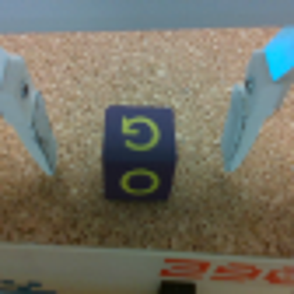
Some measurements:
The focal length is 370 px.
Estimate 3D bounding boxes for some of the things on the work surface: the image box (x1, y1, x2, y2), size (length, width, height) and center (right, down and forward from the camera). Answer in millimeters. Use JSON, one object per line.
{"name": "dark purple cube", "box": [102, 105, 175, 200], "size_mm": [37, 34, 36], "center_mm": [-5, 4, 191]}

